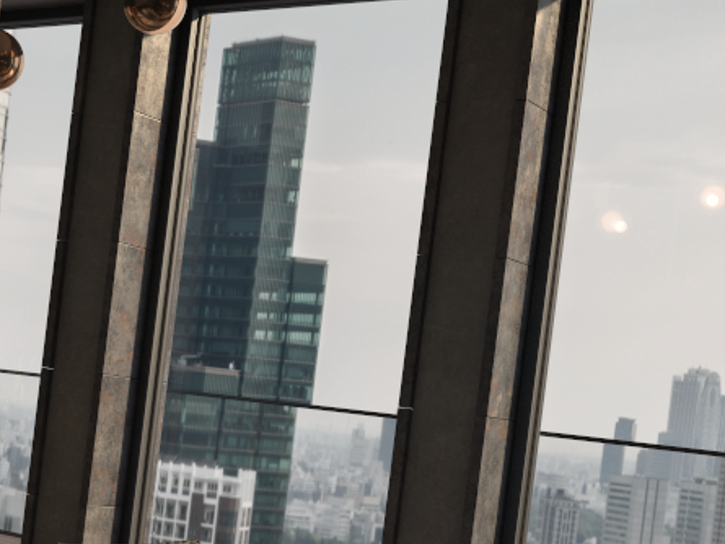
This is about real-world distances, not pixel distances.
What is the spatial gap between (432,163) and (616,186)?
27.7 inches

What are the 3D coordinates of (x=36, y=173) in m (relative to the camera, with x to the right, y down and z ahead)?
(-1.64, -0.50, 7.22)

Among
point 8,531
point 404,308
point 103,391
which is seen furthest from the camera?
point 8,531

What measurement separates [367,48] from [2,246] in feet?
7.32

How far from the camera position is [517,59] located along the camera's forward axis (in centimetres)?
565

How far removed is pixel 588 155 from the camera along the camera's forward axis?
5.73 m

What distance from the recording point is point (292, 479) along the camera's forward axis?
6190mm

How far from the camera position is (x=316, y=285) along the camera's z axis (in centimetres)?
627

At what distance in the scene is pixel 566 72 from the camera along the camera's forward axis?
19.0ft

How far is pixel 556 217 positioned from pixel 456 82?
65 cm

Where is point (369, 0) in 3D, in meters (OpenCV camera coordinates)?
(0.02, -1.15, 6.36)

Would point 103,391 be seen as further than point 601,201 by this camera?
Yes

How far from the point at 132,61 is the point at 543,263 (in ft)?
7.09

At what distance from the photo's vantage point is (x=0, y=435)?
7.10m

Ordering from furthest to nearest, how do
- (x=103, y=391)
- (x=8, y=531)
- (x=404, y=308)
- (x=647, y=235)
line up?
(x=8, y=531)
(x=103, y=391)
(x=404, y=308)
(x=647, y=235)

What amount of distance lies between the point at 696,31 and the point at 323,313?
1.86 metres

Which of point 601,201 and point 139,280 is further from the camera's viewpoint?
point 139,280

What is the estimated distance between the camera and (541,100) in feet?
18.7

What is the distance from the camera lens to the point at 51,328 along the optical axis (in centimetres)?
663

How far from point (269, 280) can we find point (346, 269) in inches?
15.5

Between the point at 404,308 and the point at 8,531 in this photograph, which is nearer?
the point at 404,308

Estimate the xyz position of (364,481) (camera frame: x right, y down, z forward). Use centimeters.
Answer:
(1, 88, 601)

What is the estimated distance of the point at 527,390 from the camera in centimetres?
566
